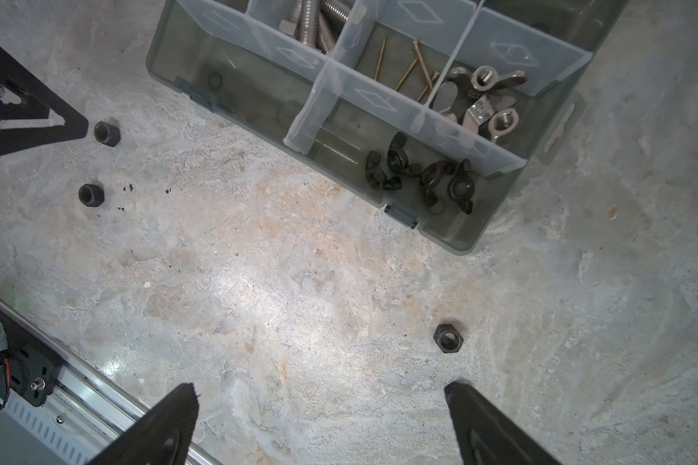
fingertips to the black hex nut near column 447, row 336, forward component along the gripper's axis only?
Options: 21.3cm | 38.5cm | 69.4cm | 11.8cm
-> 11.8cm
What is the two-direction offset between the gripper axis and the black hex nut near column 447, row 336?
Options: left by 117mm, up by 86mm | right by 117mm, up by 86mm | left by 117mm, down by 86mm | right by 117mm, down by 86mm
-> right by 117mm, down by 86mm
